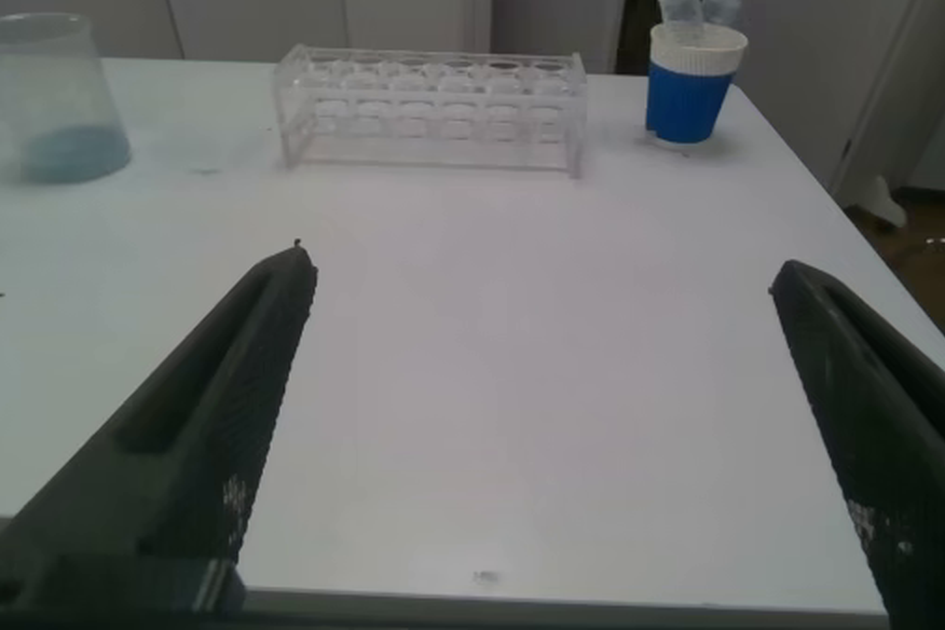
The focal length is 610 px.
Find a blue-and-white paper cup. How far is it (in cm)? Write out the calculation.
Position in the image: (690, 77)
Endpoints: (648, 82), (727, 86)
Size in the image = √((727 − 648)² + (86 − 82)²) = 79 px
Actual size ≈ 6.3 cm
Depth = focal length × actual size / size in the image = 610 × 6.3 / 79 = 48.6 cm
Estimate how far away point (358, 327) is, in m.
0.34
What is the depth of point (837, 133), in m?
1.52
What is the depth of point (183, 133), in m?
0.53
